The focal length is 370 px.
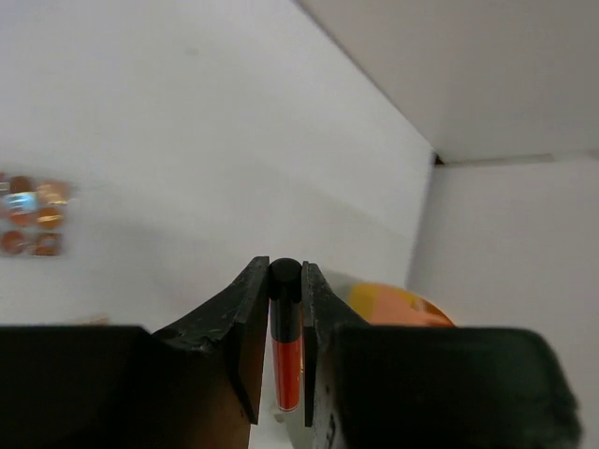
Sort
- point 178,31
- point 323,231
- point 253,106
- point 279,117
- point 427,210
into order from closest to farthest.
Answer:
point 178,31
point 253,106
point 279,117
point 323,231
point 427,210

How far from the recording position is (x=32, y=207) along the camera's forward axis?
28.9 centimetres

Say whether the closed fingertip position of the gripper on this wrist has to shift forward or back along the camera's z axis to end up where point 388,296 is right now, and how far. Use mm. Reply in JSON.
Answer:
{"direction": "forward", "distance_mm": 230}

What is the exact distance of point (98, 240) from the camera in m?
0.326

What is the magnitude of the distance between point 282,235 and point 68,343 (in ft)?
1.480

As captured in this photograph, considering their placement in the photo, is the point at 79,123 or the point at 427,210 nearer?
the point at 79,123

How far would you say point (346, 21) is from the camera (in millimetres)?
491

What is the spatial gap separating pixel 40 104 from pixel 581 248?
72.7 centimetres

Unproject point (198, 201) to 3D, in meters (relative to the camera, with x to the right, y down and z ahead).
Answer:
(-0.108, -0.028, 0.395)

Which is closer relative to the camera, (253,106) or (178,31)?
(178,31)

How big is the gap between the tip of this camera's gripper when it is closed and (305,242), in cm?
36.5

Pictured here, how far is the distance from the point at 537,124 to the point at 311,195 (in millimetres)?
393

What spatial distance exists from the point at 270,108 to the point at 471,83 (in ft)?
1.011

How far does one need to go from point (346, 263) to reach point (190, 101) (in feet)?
1.092

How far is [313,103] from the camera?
514mm

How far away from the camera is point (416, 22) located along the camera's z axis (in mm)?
460

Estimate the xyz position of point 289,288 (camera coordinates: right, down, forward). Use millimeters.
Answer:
(-4, 23, 141)

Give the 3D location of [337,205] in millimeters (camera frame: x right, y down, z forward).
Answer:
(57, -35, 559)

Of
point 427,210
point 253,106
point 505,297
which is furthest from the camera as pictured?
point 427,210

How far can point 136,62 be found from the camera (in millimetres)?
342

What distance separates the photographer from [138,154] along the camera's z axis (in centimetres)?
34.7

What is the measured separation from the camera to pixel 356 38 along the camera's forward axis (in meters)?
0.517

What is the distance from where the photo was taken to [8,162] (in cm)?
27.9

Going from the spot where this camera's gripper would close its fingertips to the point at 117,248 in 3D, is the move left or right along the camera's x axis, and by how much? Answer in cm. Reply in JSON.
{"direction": "left", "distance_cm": 16.2}

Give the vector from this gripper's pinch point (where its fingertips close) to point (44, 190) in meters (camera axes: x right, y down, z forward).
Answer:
(-0.200, -0.047, 0.145)

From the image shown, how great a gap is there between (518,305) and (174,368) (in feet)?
2.286

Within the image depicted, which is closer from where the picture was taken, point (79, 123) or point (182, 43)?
point (79, 123)
